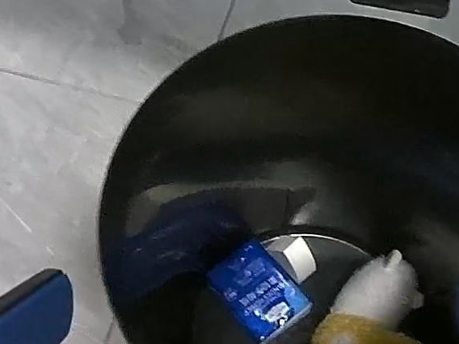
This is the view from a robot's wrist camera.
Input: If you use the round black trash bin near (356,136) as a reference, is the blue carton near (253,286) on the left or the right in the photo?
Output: Left.
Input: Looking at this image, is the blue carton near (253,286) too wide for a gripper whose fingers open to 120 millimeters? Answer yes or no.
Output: No.
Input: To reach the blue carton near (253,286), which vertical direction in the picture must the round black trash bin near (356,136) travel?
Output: Down.
